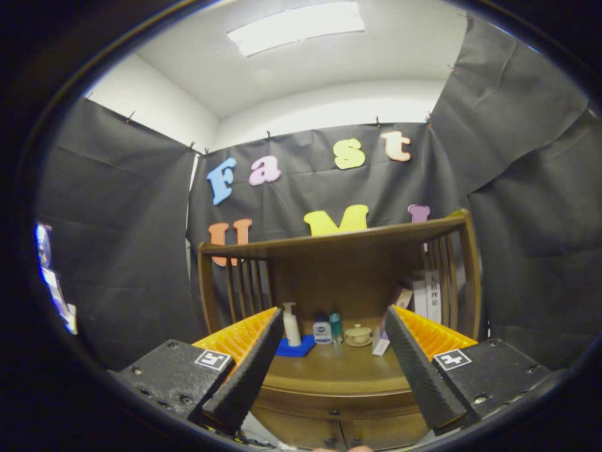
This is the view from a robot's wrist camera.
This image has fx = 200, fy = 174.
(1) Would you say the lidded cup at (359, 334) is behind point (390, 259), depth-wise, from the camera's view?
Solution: no
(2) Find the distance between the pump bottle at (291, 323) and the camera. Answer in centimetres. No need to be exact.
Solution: roughly 58 cm
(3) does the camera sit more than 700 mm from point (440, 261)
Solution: no
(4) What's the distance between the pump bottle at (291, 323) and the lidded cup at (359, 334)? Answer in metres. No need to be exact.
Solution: roughly 0.22 m
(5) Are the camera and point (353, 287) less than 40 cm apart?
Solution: no
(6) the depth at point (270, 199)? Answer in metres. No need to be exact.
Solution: roughly 1.18 m
